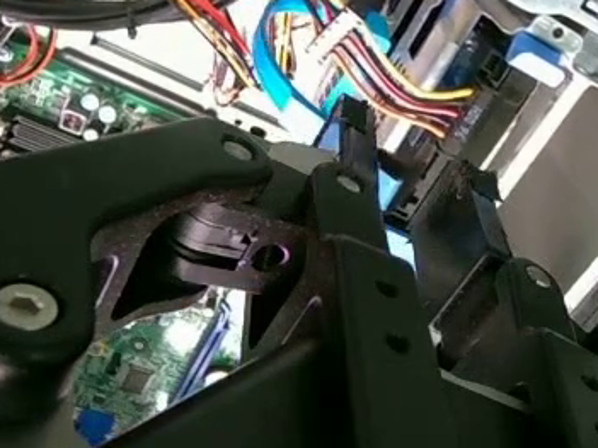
| the point at <217, 363> observed depth (metres) | 0.446 |
| the point at <48, 370> vs the point at <186, 179> closest | point at <48, 370> |
| spatial distance the point at <48, 370> to the point at <217, 363> (metres) | 0.389 |
| depth at the point at <82, 206> (metres) | 0.084 |
| the point at <128, 275> camera depth (metres) | 0.096 |
